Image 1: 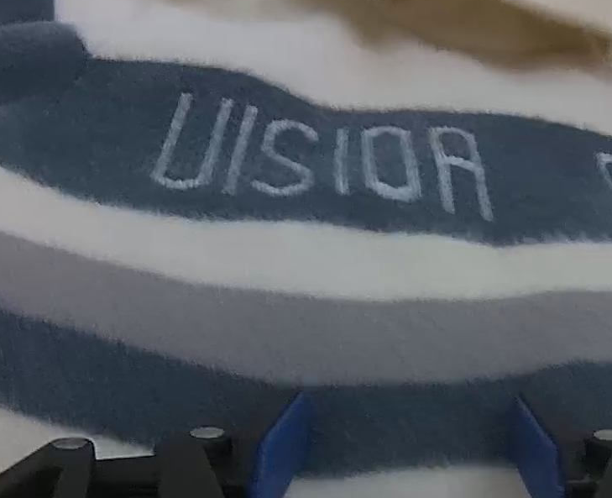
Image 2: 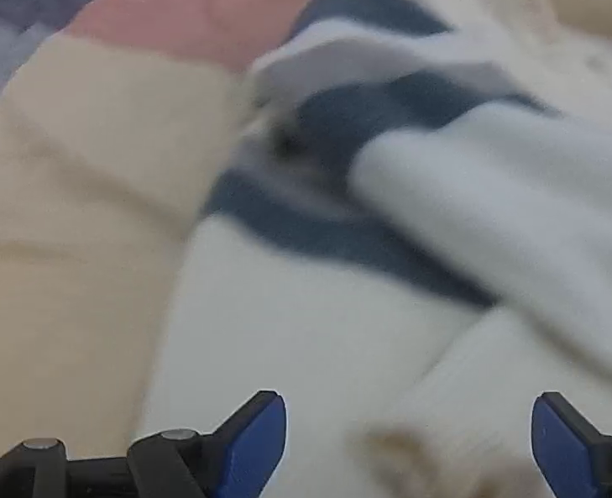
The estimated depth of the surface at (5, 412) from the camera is 20cm.
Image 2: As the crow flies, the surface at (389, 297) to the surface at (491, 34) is 30cm.
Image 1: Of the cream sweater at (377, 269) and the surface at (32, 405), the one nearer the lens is the surface at (32, 405).
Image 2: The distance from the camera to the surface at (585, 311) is 22cm.
